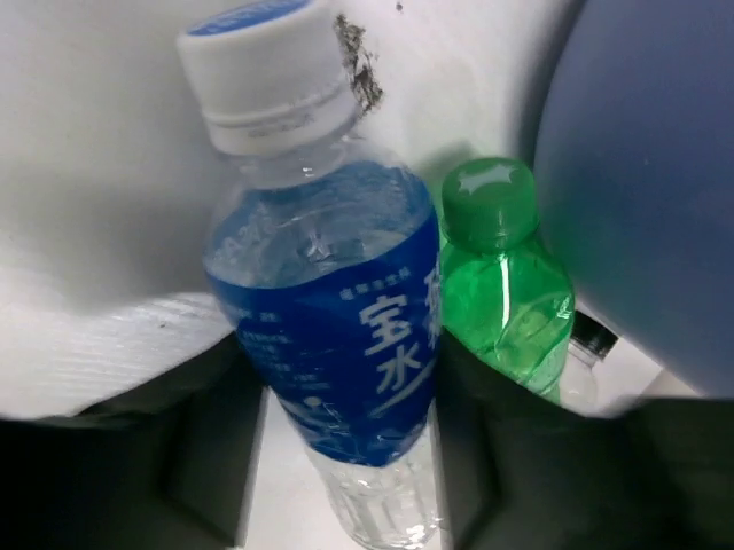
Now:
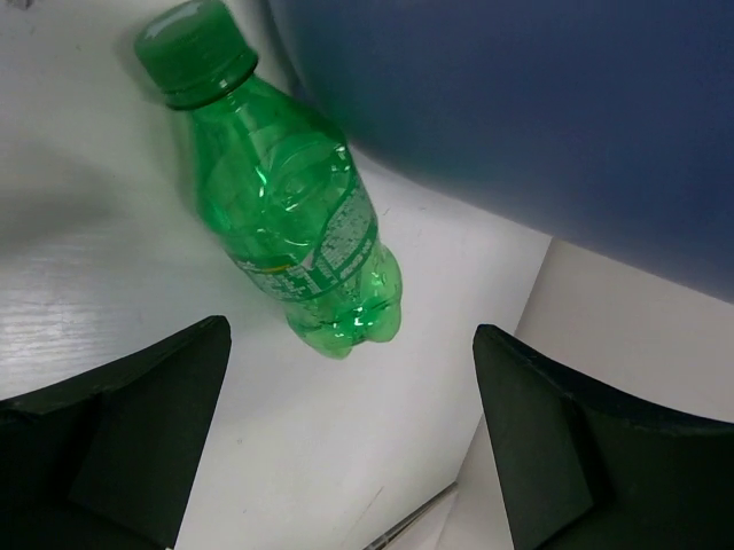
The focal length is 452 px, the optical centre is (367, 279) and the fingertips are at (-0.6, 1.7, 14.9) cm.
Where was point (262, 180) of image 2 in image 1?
[504, 316]
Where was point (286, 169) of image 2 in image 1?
[525, 309]
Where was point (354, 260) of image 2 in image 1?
[545, 390]
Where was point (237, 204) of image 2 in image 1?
[480, 331]
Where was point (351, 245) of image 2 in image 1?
[549, 382]
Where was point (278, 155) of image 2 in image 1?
[524, 298]
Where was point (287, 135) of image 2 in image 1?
[537, 284]
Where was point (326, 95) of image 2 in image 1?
[561, 235]
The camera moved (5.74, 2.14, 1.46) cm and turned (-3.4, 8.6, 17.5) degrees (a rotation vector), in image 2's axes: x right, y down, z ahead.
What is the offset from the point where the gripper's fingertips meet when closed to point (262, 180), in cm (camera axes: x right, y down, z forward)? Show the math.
Same point in image 1: (504, 316)
Lens distortion: small
Corrected for the turn = (504, 316) rotated by (3.4, -8.6, -17.5) degrees = (434, 257)
Shift in x = 434 − 262 = 172 px
Pixels from centre = 434 − 367 = 67 px
Depth = (focal length × move right − pixels from centre × move ahead) ÷ shift = (452 × 5.74 − 67 × 1.46) ÷ 172 = (2594.48 − 97.82) ÷ 172 = 2496.66 ÷ 172 = 14.5 cm
Right of the camera = (x − centre x) × depth ÷ focal length = (262 − 367) × 14.5 ÷ 452 = -3.4 cm
Down from the camera = (y − centre y) × depth ÷ focal length = (180 − 279) × 14.5 ÷ 452 = -3.2 cm
Offset = (right, down, depth) − fingertips = (-3.4, -3.2, 14.5) − (-0.6, 1.7, 14.9) = (-2.8, -4.9, -0.4) cm
Is that point where the fingertips would close? no
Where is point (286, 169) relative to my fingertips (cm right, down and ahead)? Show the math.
Same point in image 1: (525, 309)
Lens distortion: small
Corrected for the turn = (525, 309) rotated by (3.4, -8.6, -17.5) degrees = (451, 245)
Shift in x = 451 − 286 = 165 px
Pixels from centre = 451 − 367 = 84 px
Depth = (focal length × move right − pixels from centre × move ahead) ÷ shift = (452 × 5.74 − 84 × 1.46) ÷ 165 = (2594.48 − 122.64) ÷ 165 = 2471.84 ÷ 165 = 15.0 cm
Right of the camera = (x − centre x) × depth ÷ focal length = (286 − 367) × 15.0 ÷ 452 = -2.7 cm
Down from the camera = (y − centre y) × depth ÷ focal length = (169 − 279) × 15.0 ÷ 452 = -3.7 cm
Offset = (right, down, depth) − fingertips = (-2.7, -3.7, 15.0) − (-0.6, 1.7, 14.9) = (-2.1, -5.4, 0.1) cm
Is that point where the fingertips would close? no
